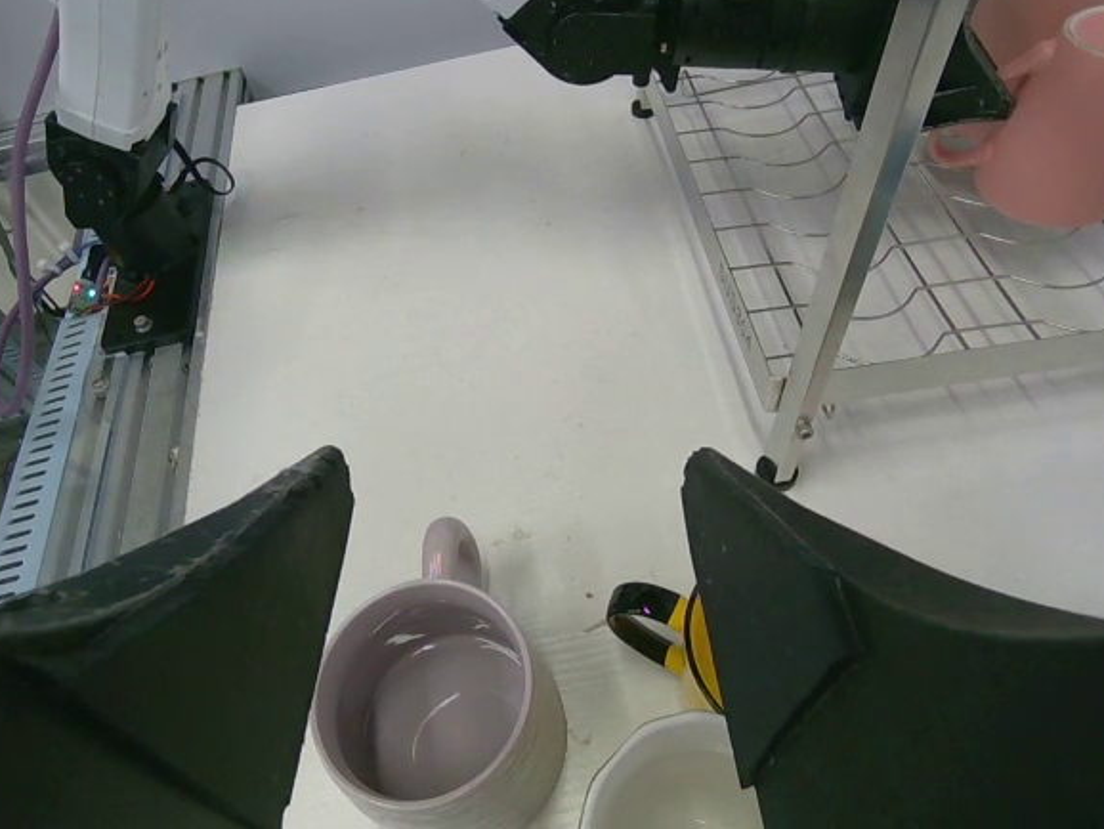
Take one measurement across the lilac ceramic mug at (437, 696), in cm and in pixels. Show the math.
Real size ≈ 8.8 cm
Edges: (325, 761), (529, 645)
Apparent size = √((529 − 325)² + (761 − 645)²) = 235 px
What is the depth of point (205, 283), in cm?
59.3
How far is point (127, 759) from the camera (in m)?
0.067
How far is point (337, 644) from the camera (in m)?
0.306
